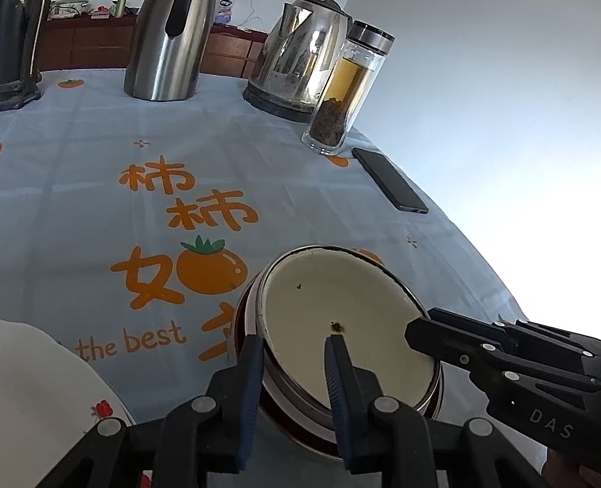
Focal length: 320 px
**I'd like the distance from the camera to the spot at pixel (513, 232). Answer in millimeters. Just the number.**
1269

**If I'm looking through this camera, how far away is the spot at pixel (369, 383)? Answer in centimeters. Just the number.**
9

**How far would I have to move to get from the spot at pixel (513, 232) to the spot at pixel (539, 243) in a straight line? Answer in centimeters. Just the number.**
15

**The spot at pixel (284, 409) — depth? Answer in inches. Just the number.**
5

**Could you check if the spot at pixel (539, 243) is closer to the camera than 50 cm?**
No

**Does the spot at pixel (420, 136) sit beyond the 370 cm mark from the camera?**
No

